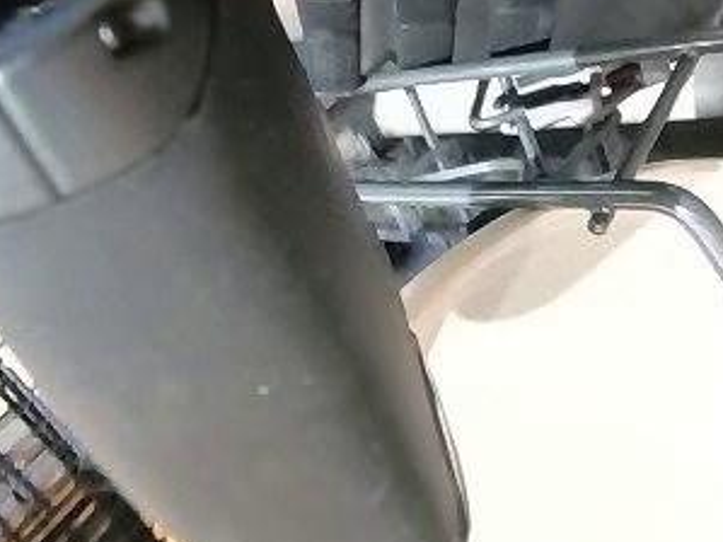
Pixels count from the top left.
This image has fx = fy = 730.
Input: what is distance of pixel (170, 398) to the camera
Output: 0.070 m
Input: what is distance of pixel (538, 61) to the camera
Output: 0.160 m
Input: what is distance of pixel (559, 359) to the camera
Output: 0.243 m
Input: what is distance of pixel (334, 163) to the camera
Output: 0.078 m
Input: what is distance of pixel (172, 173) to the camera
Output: 0.057 m
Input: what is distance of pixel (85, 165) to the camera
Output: 0.054 m
